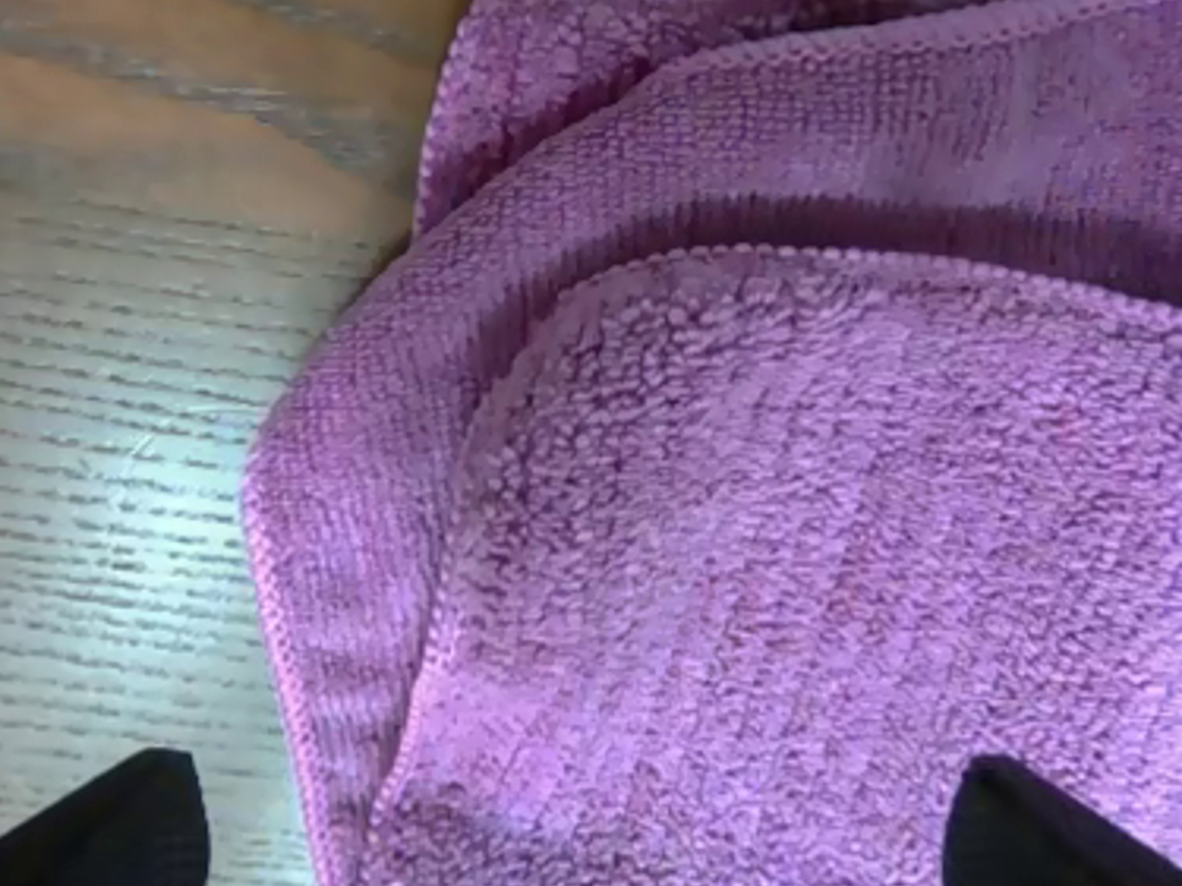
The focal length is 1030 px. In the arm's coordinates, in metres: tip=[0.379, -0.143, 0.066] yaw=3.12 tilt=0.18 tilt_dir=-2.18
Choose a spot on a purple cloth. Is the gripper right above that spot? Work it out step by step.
Purple cloth: at (827, 443)
Where the gripper would land: (526, 589)
Gap right in the picture ≈ 0.042 m
Gap up in the picture ≈ 0.019 m
Picture right, in the arm's axes = (cos(yaw), sin(yaw)) = (cos(3.12), sin(3.12)) = (-1.000, 0.022)
Picture up, in the arm's axes = (-sin(yaw), cos(yaw)) = (-0.022, -1.000)
Move = gap right × picture right + gap up × picture up = 0.042 × (-1.000, 0.022) + 0.019 × (-0.022, -1.000) = (-0.042, -0.018) m
New position = tip + move = (0.379, -0.143) + (-0.042, -0.018) = (0.337, -0.161) m
Length of the move = √((-0.042)² + (-0.018)²) = 0.046 m
Lined up (within 0.02 m)? 0.046 ≥ 0.02, so no
